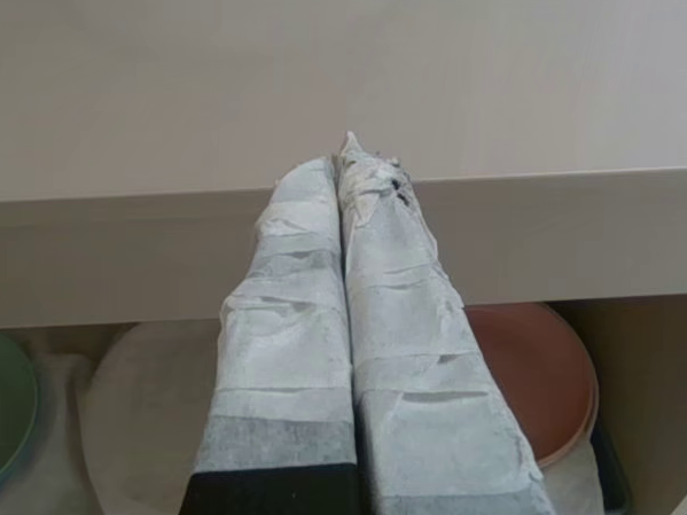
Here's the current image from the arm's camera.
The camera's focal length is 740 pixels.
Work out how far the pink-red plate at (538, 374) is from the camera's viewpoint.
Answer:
70.0 cm
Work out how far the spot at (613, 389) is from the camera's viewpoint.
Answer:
69.0 cm
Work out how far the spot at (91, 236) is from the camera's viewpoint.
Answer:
31.0 cm
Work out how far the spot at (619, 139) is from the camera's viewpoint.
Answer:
33.9 cm
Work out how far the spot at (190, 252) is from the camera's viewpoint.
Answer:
32.4 cm
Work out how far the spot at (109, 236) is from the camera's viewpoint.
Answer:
31.1 cm
